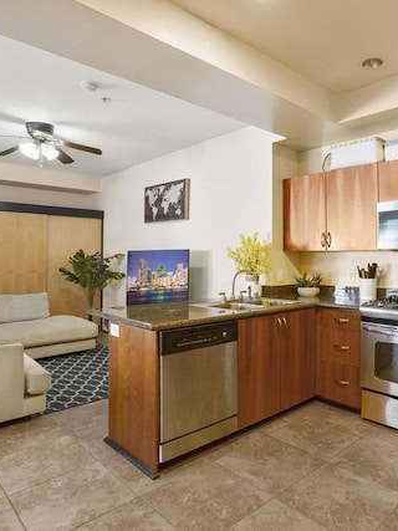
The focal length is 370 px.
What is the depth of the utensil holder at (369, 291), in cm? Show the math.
Edges: (367, 278), (367, 303)
Actual size ≈ 23.1 cm
Size in the image = 303 - 278 = 25 px
Depth = focal length × actual size / size in the image = 370 × 23.1 / 25 = 341.9 cm
